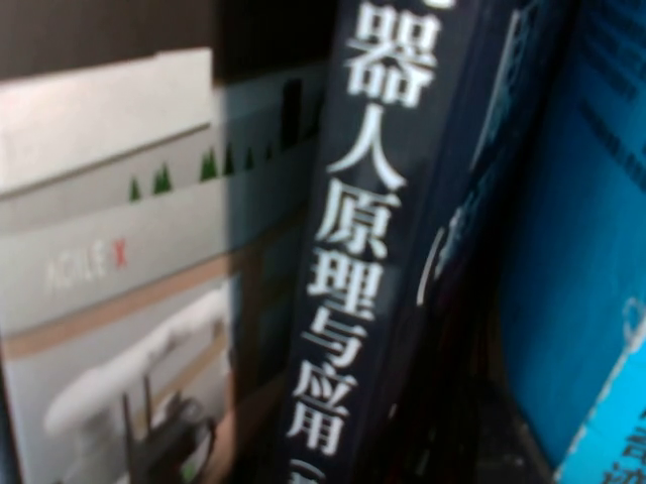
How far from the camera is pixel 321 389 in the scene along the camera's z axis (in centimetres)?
9.4

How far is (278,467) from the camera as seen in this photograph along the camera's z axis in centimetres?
7.2

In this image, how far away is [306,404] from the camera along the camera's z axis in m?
0.096

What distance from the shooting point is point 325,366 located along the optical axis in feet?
0.305
